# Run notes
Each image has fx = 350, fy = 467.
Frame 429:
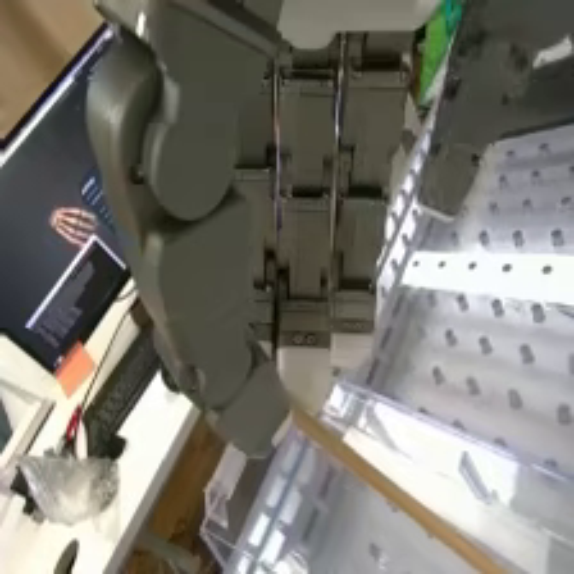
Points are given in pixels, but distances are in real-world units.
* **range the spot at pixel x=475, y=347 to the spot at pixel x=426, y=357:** 3.6 centimeters
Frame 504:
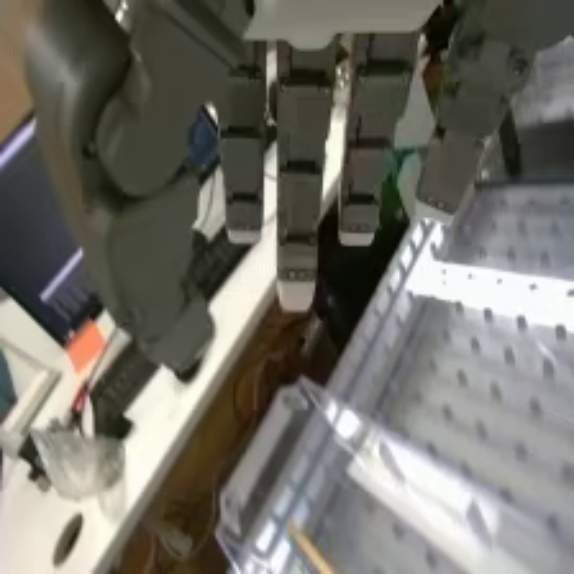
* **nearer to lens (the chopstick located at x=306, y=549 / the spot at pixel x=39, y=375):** the chopstick located at x=306, y=549
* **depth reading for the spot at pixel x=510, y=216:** 32.4 centimeters
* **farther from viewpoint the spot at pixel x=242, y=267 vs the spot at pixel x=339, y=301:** the spot at pixel x=339, y=301
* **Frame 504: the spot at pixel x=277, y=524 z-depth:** 28.9 centimeters
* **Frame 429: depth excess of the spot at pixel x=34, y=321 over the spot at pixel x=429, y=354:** 50.0 centimeters
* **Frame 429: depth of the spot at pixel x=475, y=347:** 24.3 centimeters
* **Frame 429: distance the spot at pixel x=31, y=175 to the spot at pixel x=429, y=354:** 85.0 centimeters
